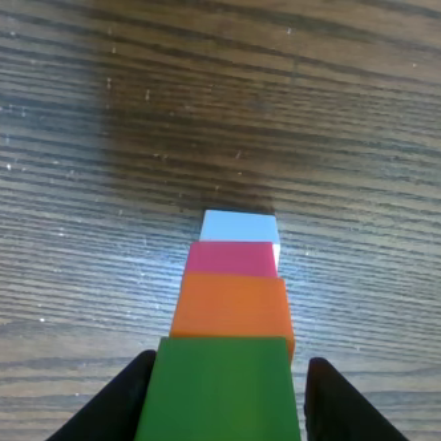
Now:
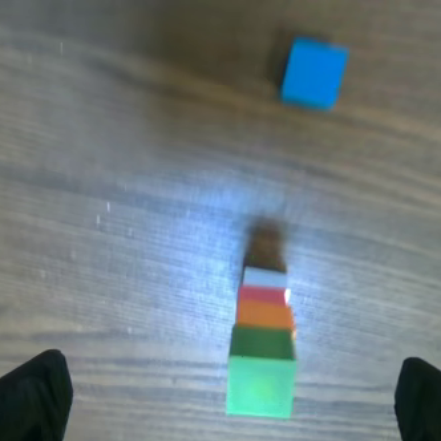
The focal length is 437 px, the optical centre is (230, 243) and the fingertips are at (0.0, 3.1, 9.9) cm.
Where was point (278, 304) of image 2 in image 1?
[262, 261]
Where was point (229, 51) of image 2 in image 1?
out of view
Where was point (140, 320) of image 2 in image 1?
[54, 306]
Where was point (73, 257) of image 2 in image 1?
out of view
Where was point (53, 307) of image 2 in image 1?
out of view
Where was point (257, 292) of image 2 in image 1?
[225, 247]
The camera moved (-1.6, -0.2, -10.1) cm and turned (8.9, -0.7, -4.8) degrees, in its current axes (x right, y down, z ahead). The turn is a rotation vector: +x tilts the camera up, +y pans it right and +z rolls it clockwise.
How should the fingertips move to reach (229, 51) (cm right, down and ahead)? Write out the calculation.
In image 1: out of view, so can't triangulate
Depth ≈ 22.8 cm
Right of the camera = (x − centre x) × depth / focal length = (229 − 230) × 22.8 / 437 = -0.1 cm
Down from the camera = (y − centre y) × depth / focal length = (51 − 243) × 22.8 / 437 = -10.0 cm
Offset = (right, down, depth) − fingertips = (-0.1, -10.0, 22.8) − (0.0, 3.1, 9.9) = (-0.1, -13.1, 12.9) cm
Would closing now pinch that exact spot? no
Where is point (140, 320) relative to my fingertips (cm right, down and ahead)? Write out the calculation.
In image 1: (54, 306)
Lens distortion: small
Corrected for the turn = (54, 306) rotated by (-8.9, 0.7, 4.8) degrees = (47, 361)
Shift in x = 47 − 140 = -93 px
Pixels from centre = 47 − 230 = -183 px
Depth = (focal length × move right − pixels from centre × move ahead) / shift = (437 × (-1.6) − (-183) × (-10.1)) / (-93) = (-699.2 − 1848.3) / (-93) = -2547.5 / (-93) = 27.4 cm
Right of the camera = (x − centre x) × depth / focal length = (140 − 230) × 27.4 / 437 = -5.6 cm
Down from the camera = (y − centre y) × depth / focal length = (320 − 243) × 27.4 / 437 = 4.8 cm
Offset = (right, down, depth) − fingertips = (-5.6, 4.8, 27.4) − (0.0, 3.1, 9.9) = (-5.6, 1.7, 17.5) cm
Would closing now pinch that exact spot? no
